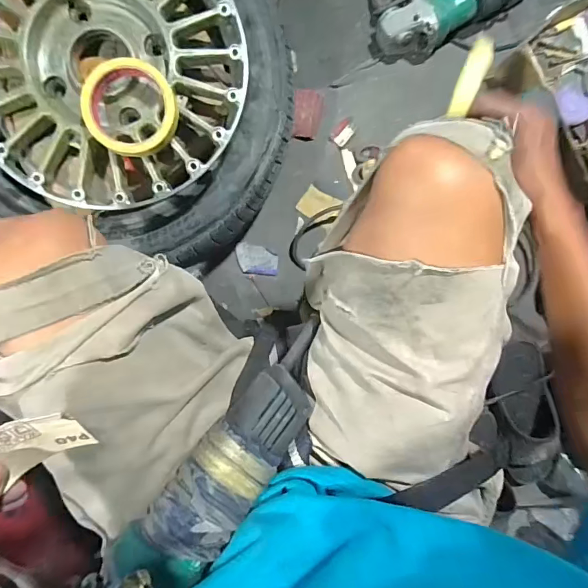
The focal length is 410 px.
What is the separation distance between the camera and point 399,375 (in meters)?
0.328

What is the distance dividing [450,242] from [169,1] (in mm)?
402

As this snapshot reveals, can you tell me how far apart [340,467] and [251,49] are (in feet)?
1.657

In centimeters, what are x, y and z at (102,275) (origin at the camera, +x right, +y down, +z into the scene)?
(-14.3, -1.4, 30.4)

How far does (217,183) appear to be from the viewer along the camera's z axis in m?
0.533

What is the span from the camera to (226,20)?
0.453 m

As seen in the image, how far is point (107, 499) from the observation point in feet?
1.082

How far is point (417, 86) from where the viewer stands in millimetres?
704

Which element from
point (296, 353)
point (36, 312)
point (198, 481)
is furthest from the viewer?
point (296, 353)

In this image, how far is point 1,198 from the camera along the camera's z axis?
512mm

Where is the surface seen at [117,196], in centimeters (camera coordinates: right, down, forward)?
(-19.9, -10.9, 45.6)

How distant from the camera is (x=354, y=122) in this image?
695mm

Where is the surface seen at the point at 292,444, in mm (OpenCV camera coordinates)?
(-1, 140, 378)

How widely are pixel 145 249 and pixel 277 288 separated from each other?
0.825 ft

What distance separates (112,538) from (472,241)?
37.5 cm

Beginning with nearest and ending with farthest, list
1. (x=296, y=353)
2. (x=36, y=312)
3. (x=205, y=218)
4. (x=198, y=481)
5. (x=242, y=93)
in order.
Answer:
1. (x=36, y=312)
2. (x=198, y=481)
3. (x=296, y=353)
4. (x=242, y=93)
5. (x=205, y=218)

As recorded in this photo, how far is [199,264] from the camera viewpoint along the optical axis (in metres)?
0.680

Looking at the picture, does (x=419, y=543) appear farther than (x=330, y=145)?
No

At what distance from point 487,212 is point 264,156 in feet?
1.070

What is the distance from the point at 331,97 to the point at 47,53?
16.59 inches

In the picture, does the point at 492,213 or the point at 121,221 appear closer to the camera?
the point at 492,213

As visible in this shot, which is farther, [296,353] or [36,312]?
[296,353]

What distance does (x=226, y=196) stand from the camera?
534mm
